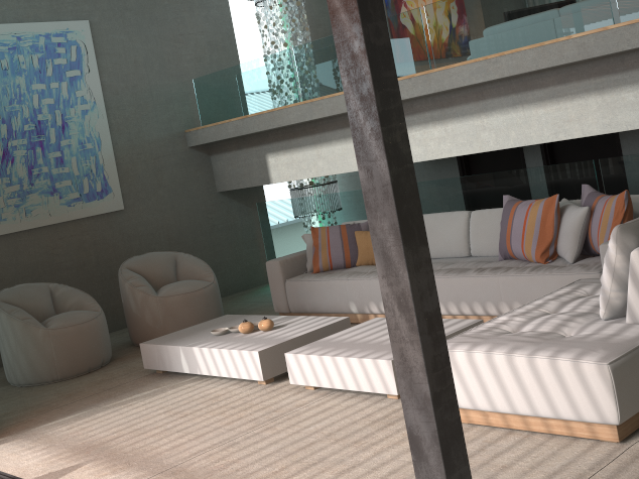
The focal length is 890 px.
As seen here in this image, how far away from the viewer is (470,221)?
291 inches

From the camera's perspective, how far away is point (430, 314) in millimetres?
2790

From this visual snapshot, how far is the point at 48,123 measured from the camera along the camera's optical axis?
8.81 metres

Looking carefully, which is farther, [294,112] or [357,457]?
[294,112]

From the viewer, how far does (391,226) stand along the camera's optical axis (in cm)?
273

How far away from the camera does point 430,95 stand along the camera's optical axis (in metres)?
7.92

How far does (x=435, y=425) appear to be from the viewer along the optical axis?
2.78m

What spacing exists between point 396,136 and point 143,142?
7.28m

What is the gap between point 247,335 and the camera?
6567 millimetres

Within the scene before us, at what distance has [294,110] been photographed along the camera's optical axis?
28.7ft

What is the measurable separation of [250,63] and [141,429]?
16.1ft

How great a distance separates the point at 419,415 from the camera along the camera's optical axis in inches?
111

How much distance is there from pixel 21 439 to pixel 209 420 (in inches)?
51.4

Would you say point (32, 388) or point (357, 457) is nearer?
point (357, 457)

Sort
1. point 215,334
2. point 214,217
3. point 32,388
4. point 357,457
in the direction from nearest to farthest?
point 357,457 < point 215,334 < point 32,388 < point 214,217

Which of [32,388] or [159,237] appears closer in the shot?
[32,388]

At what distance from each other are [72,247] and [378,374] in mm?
4759

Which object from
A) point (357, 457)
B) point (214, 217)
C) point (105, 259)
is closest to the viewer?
point (357, 457)

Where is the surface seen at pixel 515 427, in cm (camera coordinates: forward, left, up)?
(440, -93, -88)

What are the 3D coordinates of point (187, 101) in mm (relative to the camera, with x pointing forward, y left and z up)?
(10085, 1511, 1586)

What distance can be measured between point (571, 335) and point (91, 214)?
5863mm

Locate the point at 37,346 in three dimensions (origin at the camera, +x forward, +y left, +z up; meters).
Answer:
(7.23, 2.30, -0.87)

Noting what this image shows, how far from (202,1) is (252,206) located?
251 centimetres
